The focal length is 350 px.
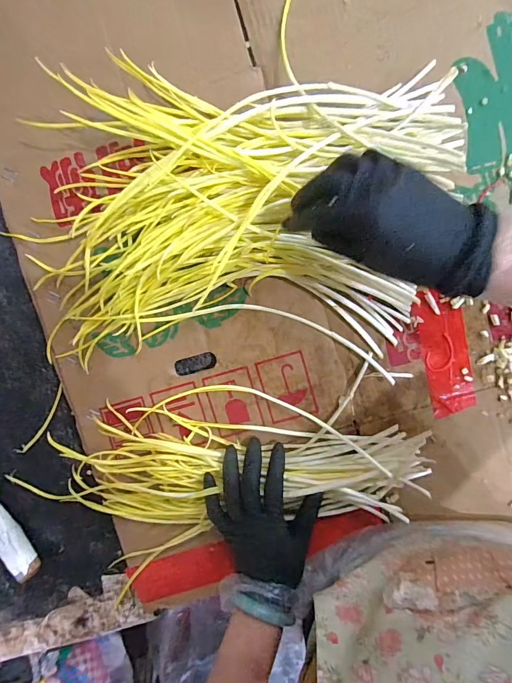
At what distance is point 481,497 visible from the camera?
15.16 inches

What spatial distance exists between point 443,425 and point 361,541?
0.15 meters

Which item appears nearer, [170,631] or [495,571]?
[495,571]

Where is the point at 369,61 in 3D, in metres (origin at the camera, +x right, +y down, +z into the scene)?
(0.109, -0.271, 0.328)

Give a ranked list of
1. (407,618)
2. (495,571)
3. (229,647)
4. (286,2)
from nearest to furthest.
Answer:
1. (407,618)
2. (495,571)
3. (286,2)
4. (229,647)

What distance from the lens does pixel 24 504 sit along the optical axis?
0.42 metres

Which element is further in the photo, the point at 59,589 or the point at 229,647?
the point at 59,589

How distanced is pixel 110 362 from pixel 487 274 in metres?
0.35

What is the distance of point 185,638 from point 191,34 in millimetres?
1103

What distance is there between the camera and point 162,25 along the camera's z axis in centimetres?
32.9

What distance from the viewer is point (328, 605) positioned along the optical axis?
262 millimetres

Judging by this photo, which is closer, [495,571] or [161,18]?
[495,571]

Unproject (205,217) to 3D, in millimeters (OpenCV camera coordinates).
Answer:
(-47, -118, 324)

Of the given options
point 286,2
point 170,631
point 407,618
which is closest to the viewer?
point 407,618

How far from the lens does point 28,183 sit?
1.155 feet

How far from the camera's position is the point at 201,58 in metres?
0.33

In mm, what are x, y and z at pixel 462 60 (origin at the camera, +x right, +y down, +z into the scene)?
(196, -269, 325)

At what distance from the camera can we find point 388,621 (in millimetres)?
227

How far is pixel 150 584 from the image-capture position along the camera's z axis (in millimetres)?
420

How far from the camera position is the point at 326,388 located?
38.0 cm

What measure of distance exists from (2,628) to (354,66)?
0.74m

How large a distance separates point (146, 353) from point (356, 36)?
1.231ft

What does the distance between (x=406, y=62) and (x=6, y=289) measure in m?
0.48
